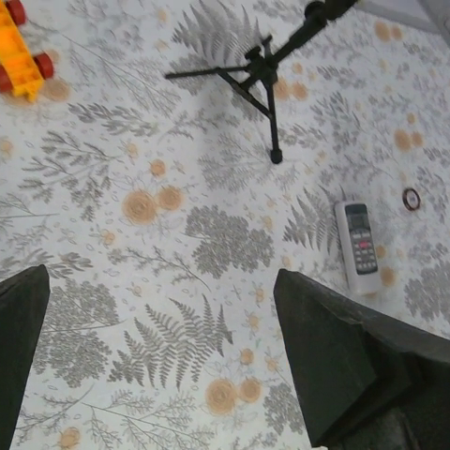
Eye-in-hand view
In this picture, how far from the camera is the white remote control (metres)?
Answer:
0.574 m.
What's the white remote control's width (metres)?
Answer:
0.047 m.
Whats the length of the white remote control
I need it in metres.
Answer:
0.135 m.
